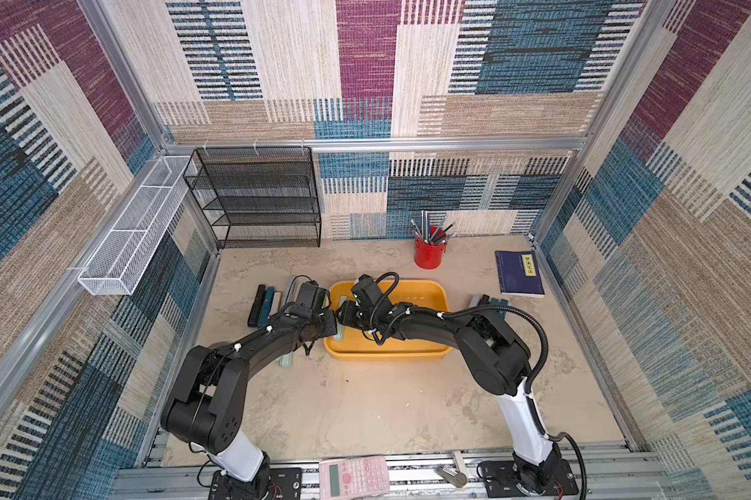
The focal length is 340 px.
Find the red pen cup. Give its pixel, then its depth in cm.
(427, 255), 111.5 cm
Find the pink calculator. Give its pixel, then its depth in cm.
(347, 477), 75.1 cm
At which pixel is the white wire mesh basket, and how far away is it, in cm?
(113, 268), 71.1 cm
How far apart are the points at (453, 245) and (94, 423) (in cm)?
110.9
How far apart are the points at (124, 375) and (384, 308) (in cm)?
63.7
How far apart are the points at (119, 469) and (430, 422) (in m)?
0.74
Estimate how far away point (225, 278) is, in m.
1.13
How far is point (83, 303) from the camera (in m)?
0.69
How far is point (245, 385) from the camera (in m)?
0.48
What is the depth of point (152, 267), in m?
0.91
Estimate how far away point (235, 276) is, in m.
1.14
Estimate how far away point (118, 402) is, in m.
0.78
